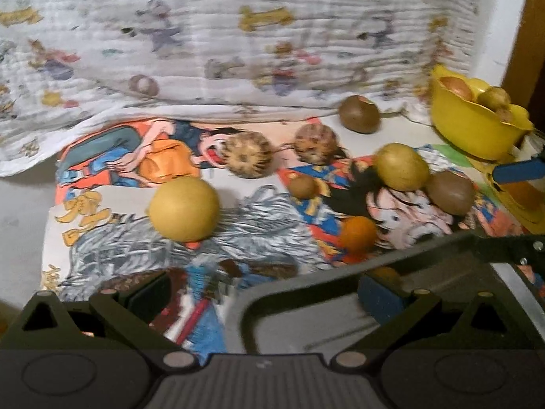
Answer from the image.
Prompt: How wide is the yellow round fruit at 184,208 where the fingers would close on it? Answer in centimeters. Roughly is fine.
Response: 6 centimeters

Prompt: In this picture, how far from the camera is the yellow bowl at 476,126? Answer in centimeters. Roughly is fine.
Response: 35 centimeters

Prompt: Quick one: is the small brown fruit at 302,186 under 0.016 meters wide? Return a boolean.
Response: false

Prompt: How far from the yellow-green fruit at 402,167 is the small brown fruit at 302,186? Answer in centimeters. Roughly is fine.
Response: 12 centimeters

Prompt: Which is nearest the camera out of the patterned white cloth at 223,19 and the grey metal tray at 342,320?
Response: the grey metal tray

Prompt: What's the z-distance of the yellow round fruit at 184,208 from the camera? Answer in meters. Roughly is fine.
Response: 0.23 meters

